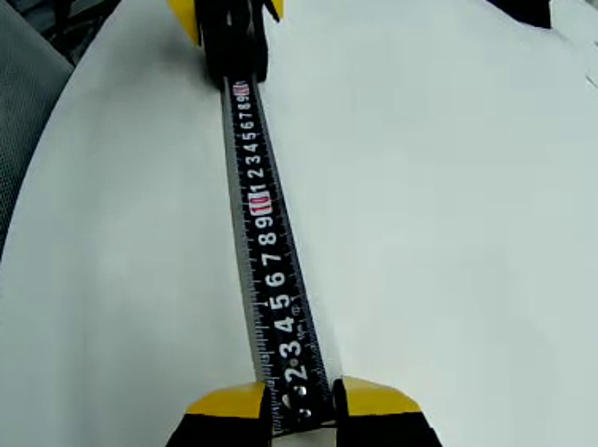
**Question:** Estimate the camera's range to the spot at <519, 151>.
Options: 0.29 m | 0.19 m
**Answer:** 0.19 m

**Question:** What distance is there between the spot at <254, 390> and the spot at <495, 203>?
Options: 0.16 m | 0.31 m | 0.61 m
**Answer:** 0.16 m

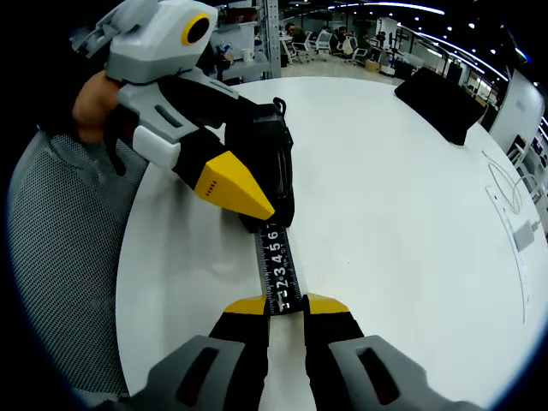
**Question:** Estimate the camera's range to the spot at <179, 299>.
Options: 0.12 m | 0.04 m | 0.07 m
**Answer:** 0.12 m

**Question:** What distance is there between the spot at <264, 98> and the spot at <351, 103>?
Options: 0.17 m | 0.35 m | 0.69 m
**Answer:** 0.17 m

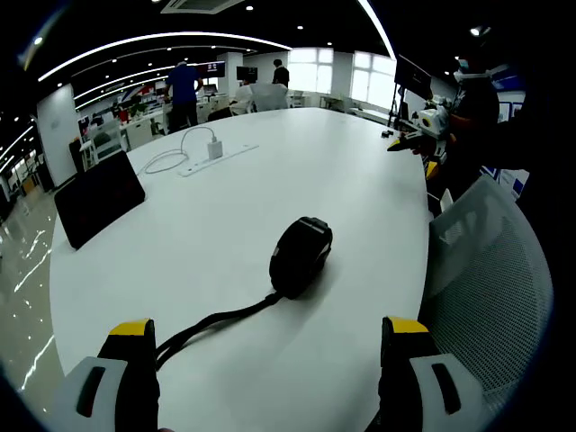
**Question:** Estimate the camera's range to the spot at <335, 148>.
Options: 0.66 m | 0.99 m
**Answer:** 0.66 m

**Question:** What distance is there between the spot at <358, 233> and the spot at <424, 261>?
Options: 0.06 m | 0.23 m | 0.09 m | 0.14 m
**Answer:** 0.14 m

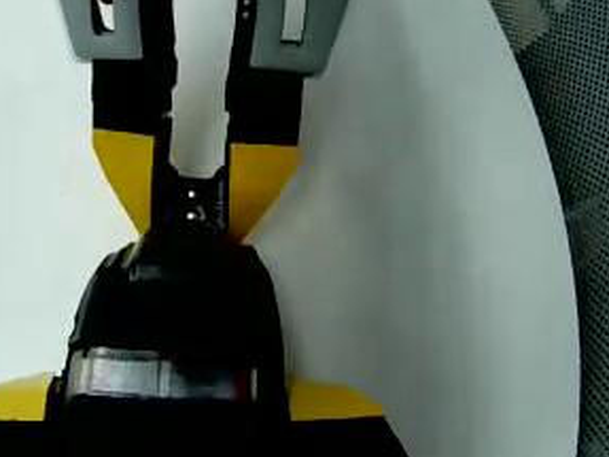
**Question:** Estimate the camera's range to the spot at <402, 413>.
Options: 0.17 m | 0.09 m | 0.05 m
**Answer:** 0.17 m

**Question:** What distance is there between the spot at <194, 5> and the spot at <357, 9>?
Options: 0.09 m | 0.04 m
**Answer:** 0.09 m

